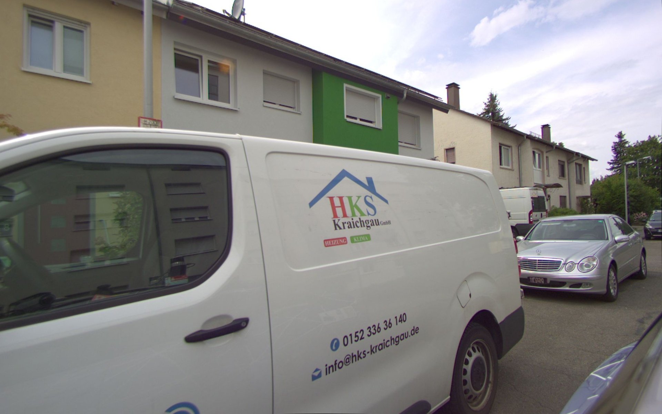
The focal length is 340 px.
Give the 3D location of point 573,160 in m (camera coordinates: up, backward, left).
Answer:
(3.35, -28.28, -20.40)

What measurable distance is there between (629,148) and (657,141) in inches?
163

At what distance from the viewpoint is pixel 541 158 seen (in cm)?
2303

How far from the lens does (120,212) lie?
46.5 inches

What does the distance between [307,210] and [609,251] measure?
610 centimetres

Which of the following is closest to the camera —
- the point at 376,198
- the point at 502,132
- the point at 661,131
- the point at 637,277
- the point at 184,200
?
the point at 184,200

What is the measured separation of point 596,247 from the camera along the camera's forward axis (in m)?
5.79

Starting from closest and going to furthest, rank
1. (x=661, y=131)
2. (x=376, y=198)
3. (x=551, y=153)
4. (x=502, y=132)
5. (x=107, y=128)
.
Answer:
(x=107, y=128), (x=376, y=198), (x=502, y=132), (x=551, y=153), (x=661, y=131)

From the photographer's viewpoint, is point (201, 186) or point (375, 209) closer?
point (201, 186)

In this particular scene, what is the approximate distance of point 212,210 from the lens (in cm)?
137

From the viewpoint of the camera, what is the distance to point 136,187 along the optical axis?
4.02 ft

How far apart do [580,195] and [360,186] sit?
110 feet

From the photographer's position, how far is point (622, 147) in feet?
169

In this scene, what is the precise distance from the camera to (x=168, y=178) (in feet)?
4.86

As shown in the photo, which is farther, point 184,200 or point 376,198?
point 376,198

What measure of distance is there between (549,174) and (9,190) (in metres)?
27.1

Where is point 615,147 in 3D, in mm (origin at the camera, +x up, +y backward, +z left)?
(8190, -52612, -44392)

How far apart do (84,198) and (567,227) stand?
10436 mm

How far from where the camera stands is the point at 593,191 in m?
32.5

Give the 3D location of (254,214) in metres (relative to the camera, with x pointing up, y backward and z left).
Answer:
(-0.05, -1.71, 0.36)

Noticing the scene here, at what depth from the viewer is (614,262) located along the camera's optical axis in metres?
5.73

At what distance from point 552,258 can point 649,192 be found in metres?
38.9

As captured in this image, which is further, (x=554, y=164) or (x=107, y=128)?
(x=554, y=164)
